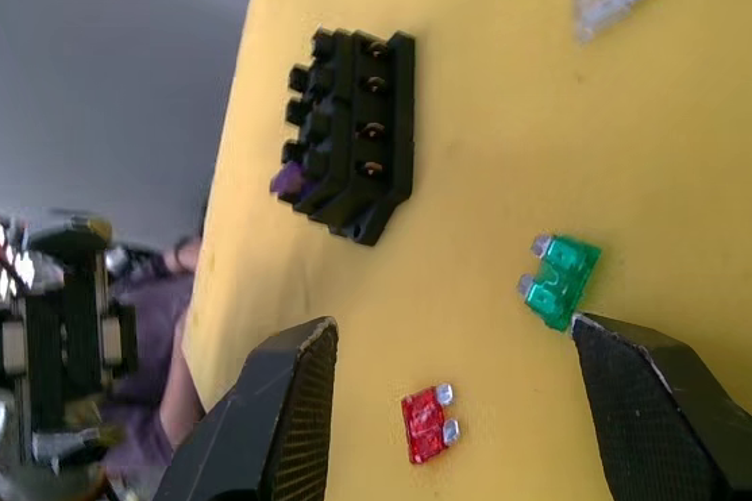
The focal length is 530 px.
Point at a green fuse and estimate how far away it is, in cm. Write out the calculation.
Position in the image: (551, 293)
Edge pixels: (538, 314), (571, 237)
Size in pixels = √((571 − 538)² + (314 − 237)²) = 84 px
Real size ≈ 1.8 cm
Depth = focal length × real size / size in pixels = 530 × 1.8 / 84 = 11.4 cm
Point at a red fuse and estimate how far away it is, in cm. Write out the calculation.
Position in the image: (431, 434)
Edge pixels: (425, 389), (436, 455)
Size in pixels = √((436 − 425)² + (455 − 389)²) = 67 px
Real size ≈ 1.8 cm
Depth = focal length × real size / size in pixels = 530 × 1.8 / 67 = 14.2 cm
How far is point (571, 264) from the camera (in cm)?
10.8
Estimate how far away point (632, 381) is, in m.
0.079
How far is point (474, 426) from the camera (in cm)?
13.3
